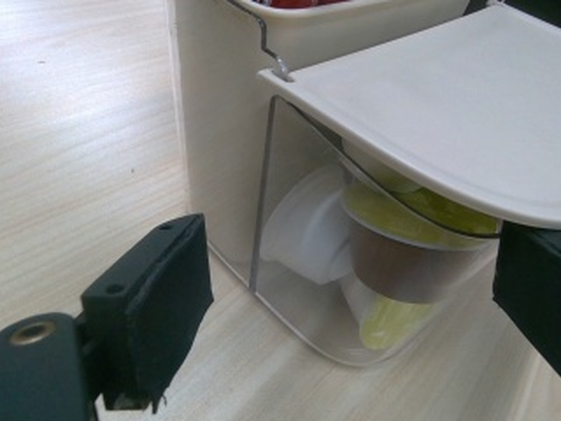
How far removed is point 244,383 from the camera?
0.167 m

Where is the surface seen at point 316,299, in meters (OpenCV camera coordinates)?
(0.019, 0.045, 0.193)

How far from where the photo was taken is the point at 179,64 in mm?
144

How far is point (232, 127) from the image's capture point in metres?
0.133

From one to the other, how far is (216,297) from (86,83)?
202mm

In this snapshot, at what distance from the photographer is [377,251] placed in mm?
119

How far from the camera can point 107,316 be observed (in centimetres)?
6.6

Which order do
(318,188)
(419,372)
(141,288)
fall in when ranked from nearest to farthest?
(141,288) → (318,188) → (419,372)

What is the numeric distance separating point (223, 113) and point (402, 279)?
8.2 centimetres

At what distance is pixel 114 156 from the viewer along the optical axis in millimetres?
247

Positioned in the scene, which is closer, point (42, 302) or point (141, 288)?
point (141, 288)

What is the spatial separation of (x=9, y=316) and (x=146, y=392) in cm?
13.9

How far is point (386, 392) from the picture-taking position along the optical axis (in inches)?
6.76

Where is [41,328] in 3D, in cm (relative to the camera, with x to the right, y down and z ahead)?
(-3.9, 1.9, 6.5)

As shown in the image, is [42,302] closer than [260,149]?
No

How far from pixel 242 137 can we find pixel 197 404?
11.0cm

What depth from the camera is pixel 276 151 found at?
0.124m
